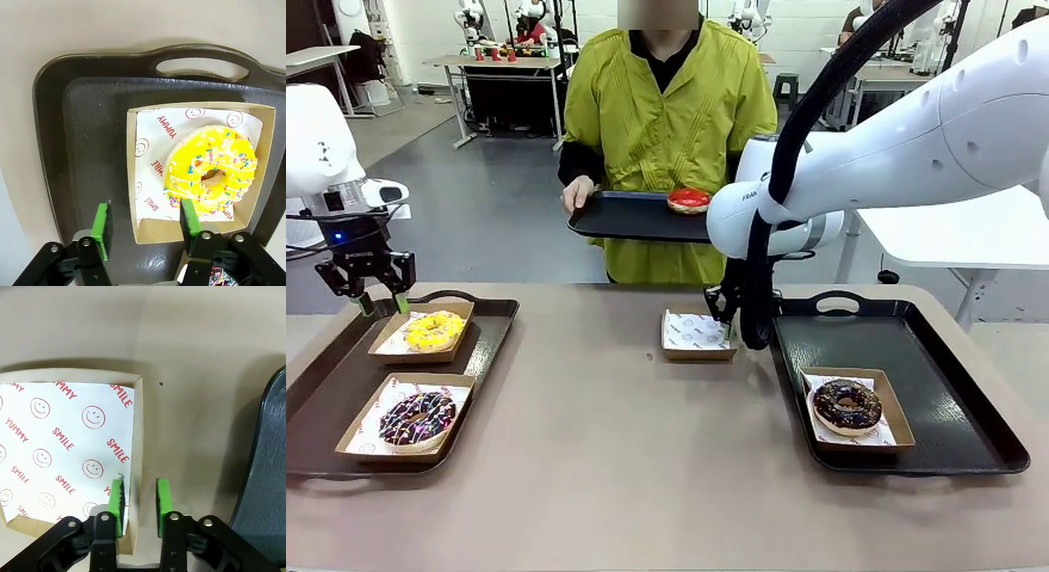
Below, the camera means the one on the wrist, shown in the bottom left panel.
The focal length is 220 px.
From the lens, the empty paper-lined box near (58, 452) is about 16.4 centimetres away.
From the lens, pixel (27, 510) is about 18.3 centimetres away.
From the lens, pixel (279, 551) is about 18.4 centimetres away.
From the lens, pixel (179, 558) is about 7.3 centimetres away.
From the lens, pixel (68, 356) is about 14.1 centimetres away.
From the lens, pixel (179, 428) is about 15.3 centimetres away.
